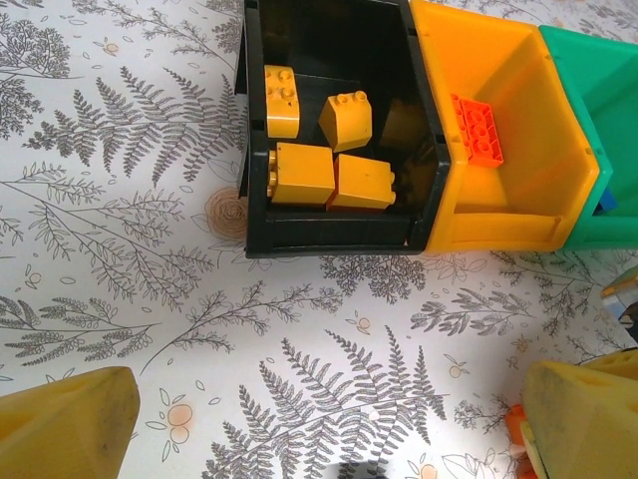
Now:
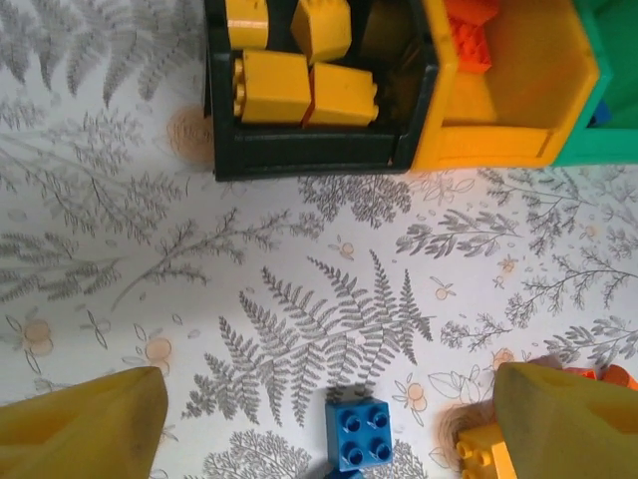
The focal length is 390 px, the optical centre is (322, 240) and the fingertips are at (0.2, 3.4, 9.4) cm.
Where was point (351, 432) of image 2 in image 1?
out of view
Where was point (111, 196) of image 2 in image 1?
[150, 266]
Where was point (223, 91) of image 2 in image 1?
[259, 180]
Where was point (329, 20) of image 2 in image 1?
[353, 116]
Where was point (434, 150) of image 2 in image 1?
[447, 233]
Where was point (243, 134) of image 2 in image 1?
[274, 217]
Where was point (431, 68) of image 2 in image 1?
[443, 164]
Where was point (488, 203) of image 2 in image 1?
[501, 282]
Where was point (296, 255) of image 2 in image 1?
[315, 328]
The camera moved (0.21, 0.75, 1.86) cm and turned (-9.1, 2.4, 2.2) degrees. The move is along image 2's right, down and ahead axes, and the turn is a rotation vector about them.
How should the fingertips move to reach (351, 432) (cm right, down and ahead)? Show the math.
Match in image 1: out of view, so can't triangulate
Depth ≈ 20.4 cm
Right of the camera = (x - centre x) × depth / focal length = (351 - 322) × 20.4 / 390 = 1.5 cm
Down from the camera = (y - centre y) × depth / focal length = (432 - 240) × 20.4 / 390 = 10.0 cm
Offset = (right, down, depth) - fingertips = (1.5, 10.0, 20.4) - (0.2, 3.4, 9.4) = (1.3, 6.6, 11.0) cm
Would the fingertips close on that exact spot? no
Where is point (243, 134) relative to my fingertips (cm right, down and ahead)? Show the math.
Match in image 1: (274, 217)
Lens distortion: small
Corrected for the turn = (274, 217) rotated by (9.1, -2.4, -2.2) degrees = (254, 156)
Shift in y = 156 - 134 = 22 px
Pixels from centre = 156 - 240 = -84 px
Depth = (focal length × move down - pixels from centre × move ahead) / shift = (390 × 0.75 - (-84) × 1.86) / 22 = (292.5 - (-156.24)) / 22 = 448.74 / 22 = 20.4 cm
Right of the camera = (x - centre x) × depth / focal length = (243 - 322) × 20.4 / 390 = -4.1 cm
Down from the camera = (y - centre y) × depth / focal length = (134 - 240) × 20.4 / 390 = -5.5 cm
Offset = (right, down, depth) - fingertips = (-4.1, -5.5, 20.4) - (0.2, 3.4, 9.4) = (-4.3, -8.9, 11.0) cm
Would the fingertips close on that exact spot? no
